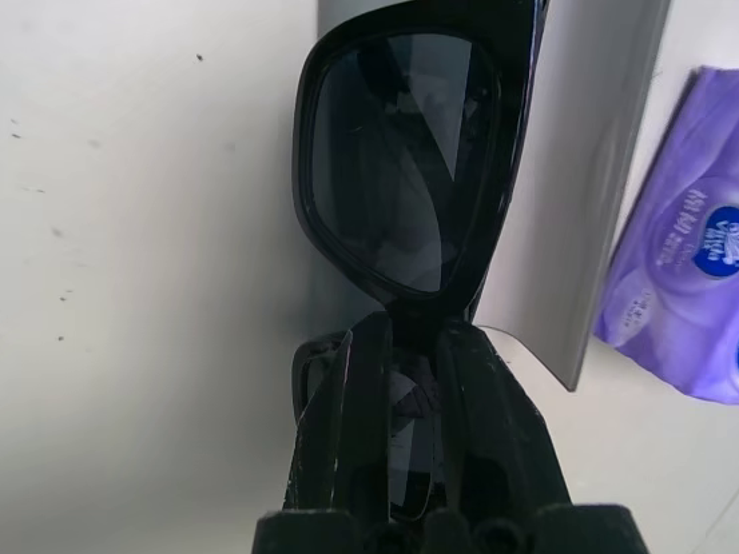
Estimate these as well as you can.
i need the depth for pixel (x=27, y=455)
Measure in cm. Round it.
Answer: Around 18 cm.
i need the depth for pixel (x=275, y=230)
Measure in cm. Round it.
Answer: Around 18 cm.
i need the depth for pixel (x=136, y=425)
Measure in cm. Round it.
Answer: Around 19 cm.
i need the depth for pixel (x=370, y=258)
Measure in cm. Round it.
Answer: Around 13 cm.
i need the depth for pixel (x=413, y=186)
Measure in cm. Round it.
Answer: Around 12 cm.
i need the depth for pixel (x=452, y=27)
Measure in cm. Round it.
Answer: Around 10 cm.
what's the real distance pixel (x=413, y=186) to pixel (x=452, y=27)
Measure in cm. Round it.
Answer: Around 3 cm.
What's the depth to pixel (x=497, y=302), in cm? Round it.
Answer: Around 23 cm.
